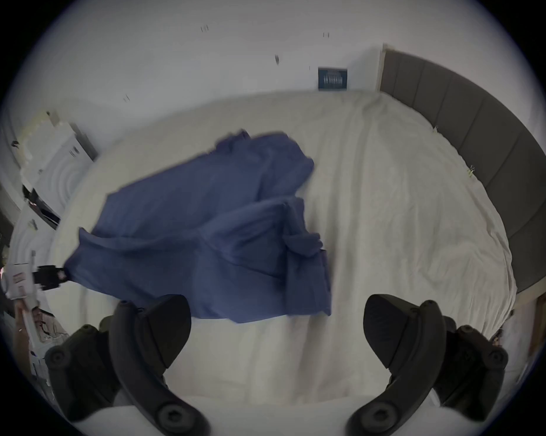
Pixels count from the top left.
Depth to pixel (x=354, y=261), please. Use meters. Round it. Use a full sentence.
From the lens, pixel (x=354, y=261) is about 0.22 m away.
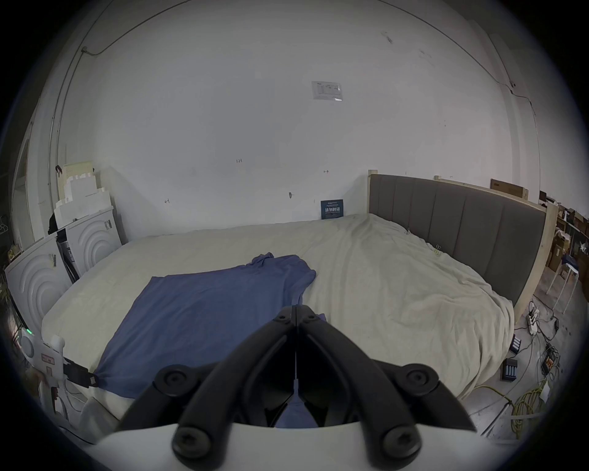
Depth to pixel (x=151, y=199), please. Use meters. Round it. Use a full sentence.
From the lens, pixel (x=151, y=199) is about 1.10 m away.
